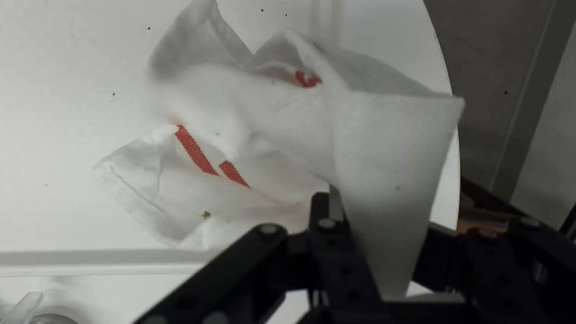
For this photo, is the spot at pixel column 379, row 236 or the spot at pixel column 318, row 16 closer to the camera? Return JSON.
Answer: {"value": "spot at pixel column 379, row 236"}
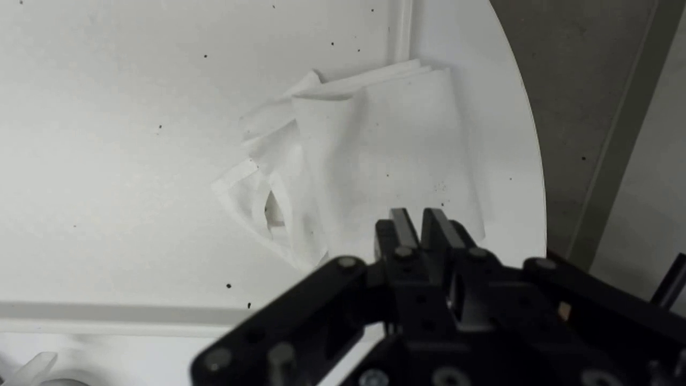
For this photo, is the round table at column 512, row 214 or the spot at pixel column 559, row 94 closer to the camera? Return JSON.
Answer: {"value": "round table at column 512, row 214"}
